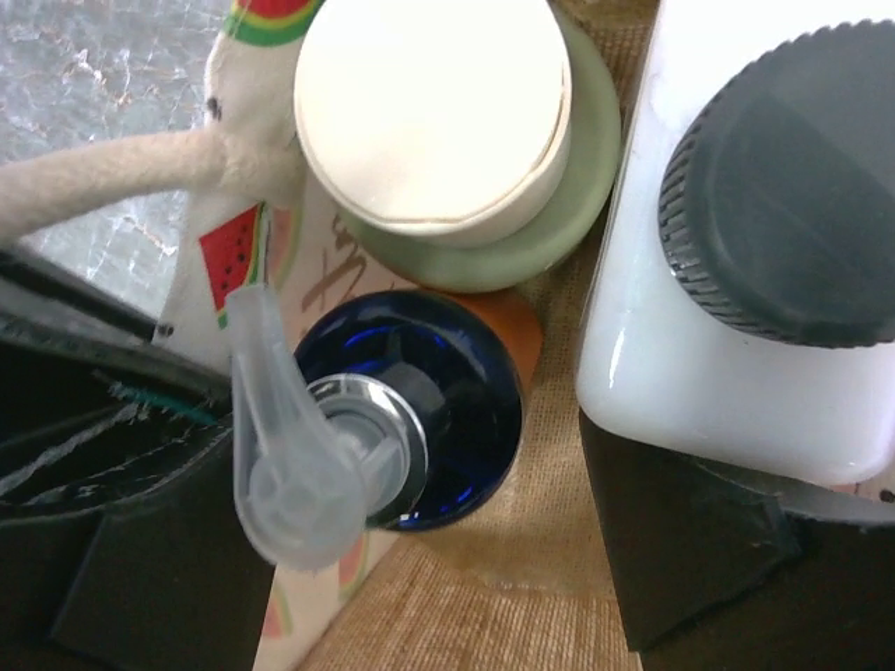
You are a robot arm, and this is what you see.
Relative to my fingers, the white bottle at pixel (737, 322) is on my right.
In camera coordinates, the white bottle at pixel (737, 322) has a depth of 7 centimeters.
